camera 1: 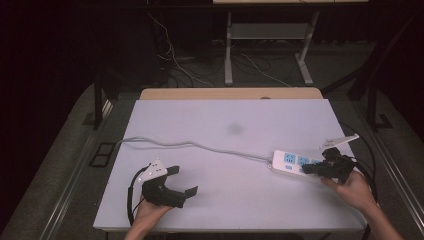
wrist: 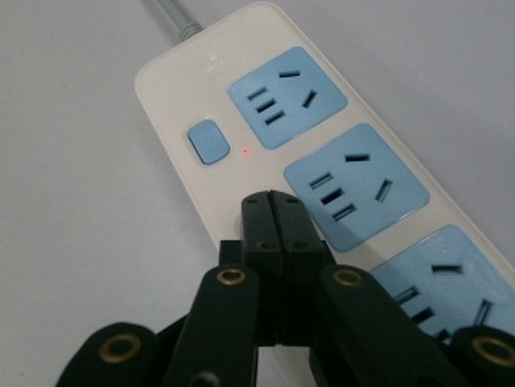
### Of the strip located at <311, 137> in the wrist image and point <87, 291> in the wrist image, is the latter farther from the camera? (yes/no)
Yes

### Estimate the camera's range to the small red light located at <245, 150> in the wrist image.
The camera is 124 mm from the small red light located at <245, 150> in the wrist image.

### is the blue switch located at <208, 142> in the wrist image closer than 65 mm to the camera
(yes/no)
No

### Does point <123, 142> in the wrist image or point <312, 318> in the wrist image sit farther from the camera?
Point <123, 142> in the wrist image is deeper.

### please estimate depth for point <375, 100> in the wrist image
157 mm or so.

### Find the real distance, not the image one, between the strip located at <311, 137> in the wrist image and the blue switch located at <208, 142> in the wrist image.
Estimated: 37 mm.

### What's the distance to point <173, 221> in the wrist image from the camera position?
Roughly 149 mm.

